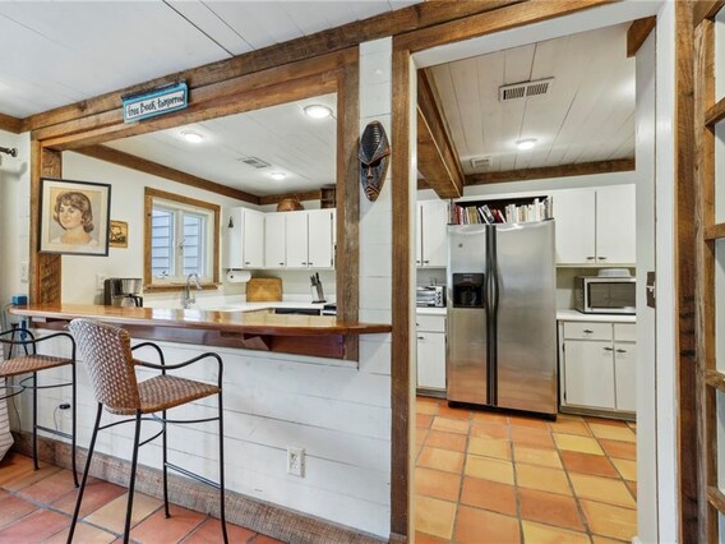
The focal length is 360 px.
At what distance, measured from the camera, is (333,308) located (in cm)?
415

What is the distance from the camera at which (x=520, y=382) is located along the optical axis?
3300 millimetres

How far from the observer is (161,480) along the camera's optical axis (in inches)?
78.8

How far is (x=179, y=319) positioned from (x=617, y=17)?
212cm

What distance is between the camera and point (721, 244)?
3.81ft

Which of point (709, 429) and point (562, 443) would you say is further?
point (562, 443)

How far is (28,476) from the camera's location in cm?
219

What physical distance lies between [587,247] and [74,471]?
4.37 meters

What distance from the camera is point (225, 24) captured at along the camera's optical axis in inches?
62.5

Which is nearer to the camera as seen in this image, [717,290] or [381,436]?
[717,290]

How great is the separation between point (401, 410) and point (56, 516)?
1923 millimetres

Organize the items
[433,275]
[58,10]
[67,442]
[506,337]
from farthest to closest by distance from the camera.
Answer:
[433,275], [506,337], [67,442], [58,10]

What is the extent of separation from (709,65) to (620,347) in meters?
2.61

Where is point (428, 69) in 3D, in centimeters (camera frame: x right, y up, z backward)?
(36, 112, -204)

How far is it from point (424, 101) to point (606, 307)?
266 cm

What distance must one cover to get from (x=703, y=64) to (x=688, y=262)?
24.4 inches

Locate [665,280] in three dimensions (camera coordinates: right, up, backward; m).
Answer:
(1.07, -0.03, -1.33)

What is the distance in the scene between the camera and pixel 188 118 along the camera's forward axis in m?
2.00

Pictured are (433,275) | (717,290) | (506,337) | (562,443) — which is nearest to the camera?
(717,290)

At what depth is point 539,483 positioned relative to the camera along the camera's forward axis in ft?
7.42

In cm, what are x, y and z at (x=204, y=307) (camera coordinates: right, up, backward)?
(-180, -40, -406)

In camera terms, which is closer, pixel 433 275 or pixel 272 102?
pixel 272 102

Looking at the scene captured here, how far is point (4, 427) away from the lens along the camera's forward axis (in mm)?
2351
